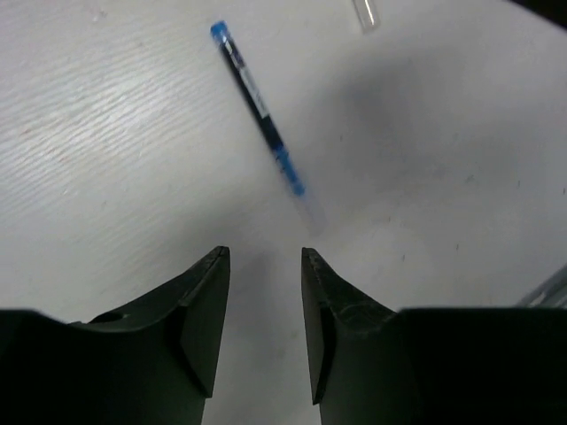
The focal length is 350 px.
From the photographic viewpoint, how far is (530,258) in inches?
11.99

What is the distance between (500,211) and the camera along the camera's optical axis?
28.7cm

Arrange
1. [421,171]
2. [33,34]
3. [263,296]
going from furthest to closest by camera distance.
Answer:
[421,171] → [263,296] → [33,34]

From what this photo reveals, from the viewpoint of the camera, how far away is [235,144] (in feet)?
0.703

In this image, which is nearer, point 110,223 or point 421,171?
point 110,223

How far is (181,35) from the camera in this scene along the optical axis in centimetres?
19.7

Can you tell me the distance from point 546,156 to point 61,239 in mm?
371

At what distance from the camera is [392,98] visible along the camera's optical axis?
242 mm

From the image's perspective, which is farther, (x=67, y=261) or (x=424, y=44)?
(x=424, y=44)

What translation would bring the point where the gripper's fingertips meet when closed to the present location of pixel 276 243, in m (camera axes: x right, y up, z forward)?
(0.005, -0.001, 0.082)

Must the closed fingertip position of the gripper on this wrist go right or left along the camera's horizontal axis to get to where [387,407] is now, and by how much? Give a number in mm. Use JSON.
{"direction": "right", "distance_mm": 19}

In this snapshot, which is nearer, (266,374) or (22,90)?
(22,90)

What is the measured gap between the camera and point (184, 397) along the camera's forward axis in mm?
83

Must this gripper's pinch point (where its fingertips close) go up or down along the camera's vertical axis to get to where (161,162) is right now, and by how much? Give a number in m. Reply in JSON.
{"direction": "up", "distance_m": 0.048}

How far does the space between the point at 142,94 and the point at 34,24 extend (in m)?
0.059

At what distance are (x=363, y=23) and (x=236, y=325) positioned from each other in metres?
0.217

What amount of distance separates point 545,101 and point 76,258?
0.368 m

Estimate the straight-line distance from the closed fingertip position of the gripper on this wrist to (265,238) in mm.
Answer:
79

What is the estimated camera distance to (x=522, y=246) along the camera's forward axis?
0.984ft

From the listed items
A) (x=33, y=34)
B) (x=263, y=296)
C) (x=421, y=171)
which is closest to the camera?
(x=33, y=34)

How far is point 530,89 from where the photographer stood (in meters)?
0.279

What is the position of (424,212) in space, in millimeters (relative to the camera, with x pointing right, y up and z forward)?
(112, 2, 263)

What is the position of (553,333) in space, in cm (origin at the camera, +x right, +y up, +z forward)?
(2.6, -1.1, 3.3)

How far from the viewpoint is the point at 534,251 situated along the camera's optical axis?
305 mm

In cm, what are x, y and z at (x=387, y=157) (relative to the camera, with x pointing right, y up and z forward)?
(7.9, 4.2, 24.7)

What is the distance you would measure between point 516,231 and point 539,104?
4.21 inches

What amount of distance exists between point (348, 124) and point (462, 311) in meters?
0.215
